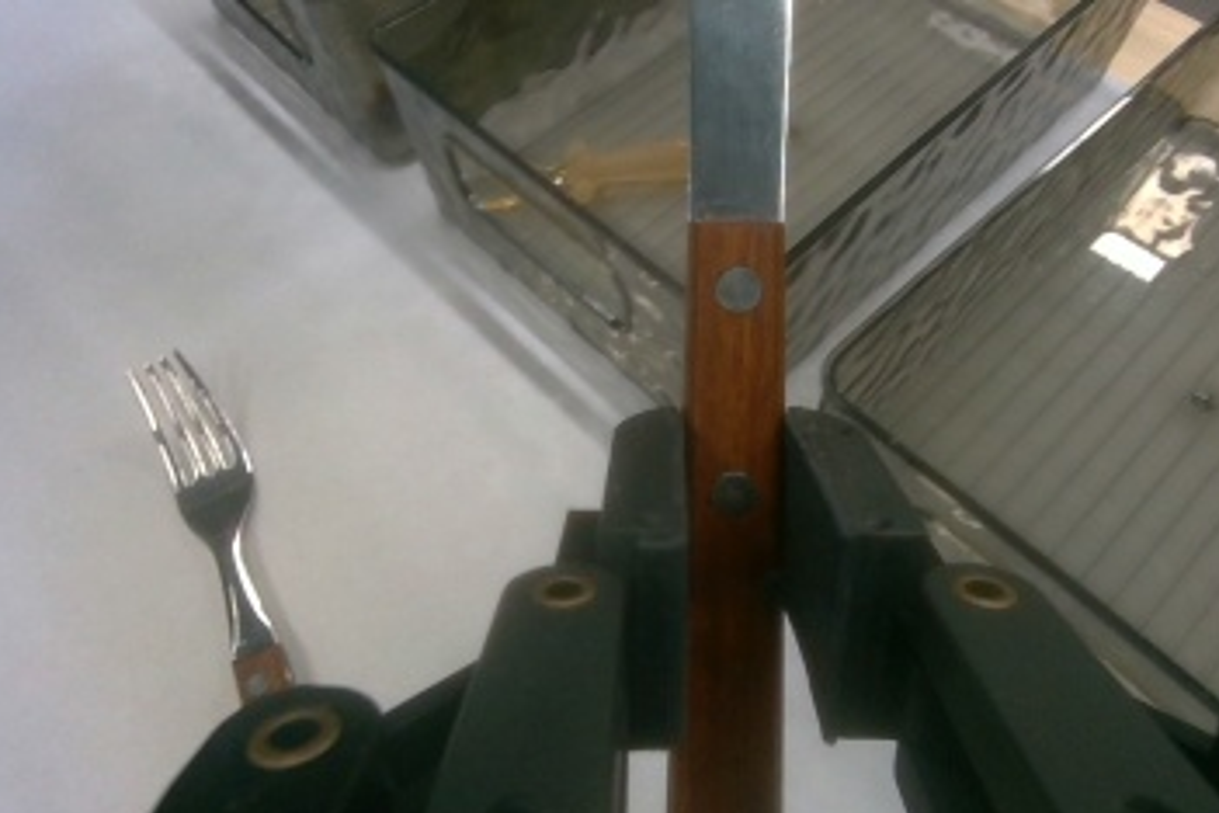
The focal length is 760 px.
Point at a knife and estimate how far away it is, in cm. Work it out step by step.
Location: (731, 748)
Edges: (686, 416), (780, 417)
Size in the image = sqrt((780 - 686)**2 + (417 - 416)**2) = 94 px
Real size ~ 1.1 cm
Distance = focal length * real size / size in the image = 760 * 1.1 / 94 = 8.9 cm
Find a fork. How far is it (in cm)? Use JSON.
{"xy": [203, 453], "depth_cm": 25.1}
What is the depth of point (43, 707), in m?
0.21
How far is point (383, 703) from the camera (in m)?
0.21
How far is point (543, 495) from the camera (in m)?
0.24
